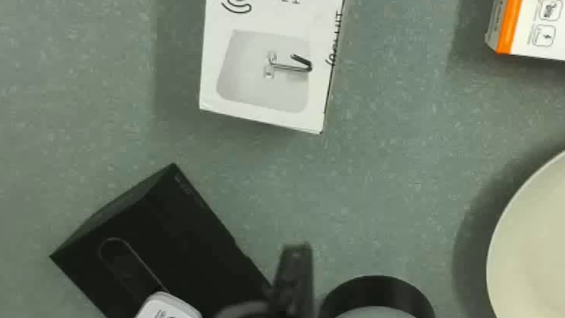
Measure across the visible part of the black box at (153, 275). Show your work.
Actual span ≈ 12.2 cm
Edges: (105, 314), (221, 222)
Apparent span = √((221 − 105)² + (314 − 222)²) = 148 px
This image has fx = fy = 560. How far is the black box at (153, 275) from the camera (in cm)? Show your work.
Distance from the camera = focal length × actual span / apparent span = 560 × 12.2 / 148 = 46.2 cm
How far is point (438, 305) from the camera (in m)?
0.548
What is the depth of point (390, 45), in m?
0.447
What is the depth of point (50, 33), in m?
0.456
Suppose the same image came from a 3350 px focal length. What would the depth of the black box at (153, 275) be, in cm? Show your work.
Distance from the camera = focal length × actual span / apparent span = 3350 × 12.2 / 148 = 276.1 cm
